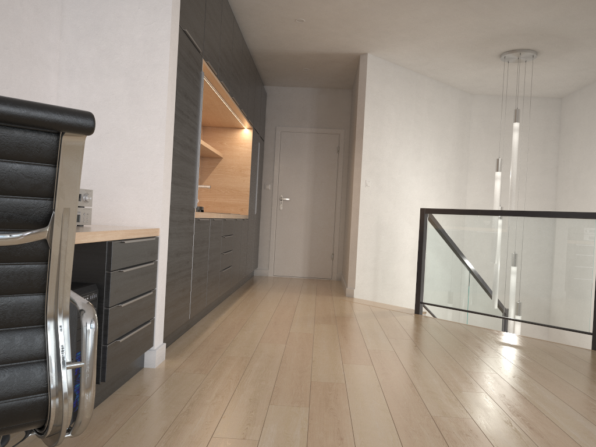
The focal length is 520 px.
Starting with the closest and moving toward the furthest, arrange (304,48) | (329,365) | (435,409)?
(435,409) < (329,365) < (304,48)

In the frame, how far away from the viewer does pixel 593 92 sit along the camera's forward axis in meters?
6.30

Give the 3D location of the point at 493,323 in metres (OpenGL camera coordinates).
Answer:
(2.23, -1.14, -5.90)

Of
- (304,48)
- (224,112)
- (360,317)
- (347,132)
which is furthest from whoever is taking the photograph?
(347,132)

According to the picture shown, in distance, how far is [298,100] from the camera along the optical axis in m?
7.31

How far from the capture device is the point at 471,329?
4.26m

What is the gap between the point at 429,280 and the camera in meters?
4.81

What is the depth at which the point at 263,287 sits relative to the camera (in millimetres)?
6178

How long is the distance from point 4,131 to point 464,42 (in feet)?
17.0

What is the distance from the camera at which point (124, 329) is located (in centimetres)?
233

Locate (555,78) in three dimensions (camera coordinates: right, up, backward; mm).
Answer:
(3123, 1754, -6259)

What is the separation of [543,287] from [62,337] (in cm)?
393

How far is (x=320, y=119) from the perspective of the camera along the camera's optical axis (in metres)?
7.29

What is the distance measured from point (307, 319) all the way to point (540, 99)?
198 inches

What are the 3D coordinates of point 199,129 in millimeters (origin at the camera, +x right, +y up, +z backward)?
(-671, 639, -3509)

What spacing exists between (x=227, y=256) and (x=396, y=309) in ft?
5.66

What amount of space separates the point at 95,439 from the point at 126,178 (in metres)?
1.38

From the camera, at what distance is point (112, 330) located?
220 centimetres

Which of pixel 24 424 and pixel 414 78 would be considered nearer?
pixel 24 424

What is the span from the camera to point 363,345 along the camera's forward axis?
3521 millimetres

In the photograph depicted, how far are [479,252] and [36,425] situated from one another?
4071 mm

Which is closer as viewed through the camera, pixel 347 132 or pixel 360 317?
pixel 360 317

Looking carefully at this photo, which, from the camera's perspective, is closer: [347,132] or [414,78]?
[414,78]
